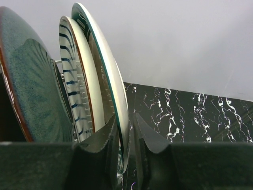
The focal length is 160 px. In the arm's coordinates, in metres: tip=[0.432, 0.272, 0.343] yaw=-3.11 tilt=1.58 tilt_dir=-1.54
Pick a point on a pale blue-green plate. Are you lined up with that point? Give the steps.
Pale blue-green plate: at (115, 79)
Going straight down, the gripper lands at: (126, 116)
Offset right in the image ≈ -0.012 m
Offset up in the image ≈ 0.004 m
Image right, in the arm's axes = (cos(yaw), sin(yaw)) = (cos(-3.11), sin(-3.11)) = (-1.000, -0.032)
Image up, in the arm's axes = (-sin(yaw), cos(yaw)) = (0.032, -1.000)
Move = offset right × image right + offset up × image up = -0.012 × (-1.000, -0.032) + 0.004 × (0.032, -1.000) = (0.012, -0.004) m
Goal = tip + move = (0.432, 0.272) + (0.012, -0.004) = (0.444, 0.268) m
Distance to move = √(0.012² + (-0.004)²) = 0.013 m
Lined up (within 0.02 m)? 0.013 < 0.02, so yes
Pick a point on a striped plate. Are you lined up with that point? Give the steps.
Striped plate: at (75, 79)
Going straight down, the gripper lands at: (126, 116)
Offset right in the image ≈ -0.089 m
Offset up in the image ≈ 0.126 m
Image right, in the arm's axes = (cos(yaw), sin(yaw)) = (cos(-3.11), sin(-3.11)) = (-1.000, -0.032)
Image up, in the arm's axes = (-sin(yaw), cos(yaw)) = (0.032, -1.000)
Move = offset right × image right + offset up × image up = -0.089 × (-1.000, -0.032) + 0.126 × (0.032, -1.000) = (0.093, -0.123) m
Goal = tip + move = (0.432, 0.272) + (0.093, -0.123) = (0.525, 0.149) m
Distance to move = √(0.093² + (-0.123)²) = 0.154 m
Lined up (within 0.02 m)? 0.154 ≥ 0.02, so no
